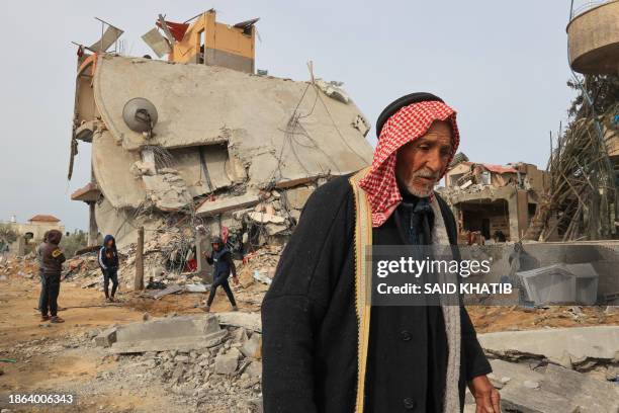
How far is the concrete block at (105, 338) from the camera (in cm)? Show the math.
Edge pixels: (94, 342), (117, 331)
Physical size: about 33.5 cm
Size in pixels = sqrt((117 - 94)^2 + (342 - 331)^2) = 25 px
Focal length: about 440 px
Depth = focal length * physical size / size in pixels = 440 * 33.5 / 25 = 589.6 cm
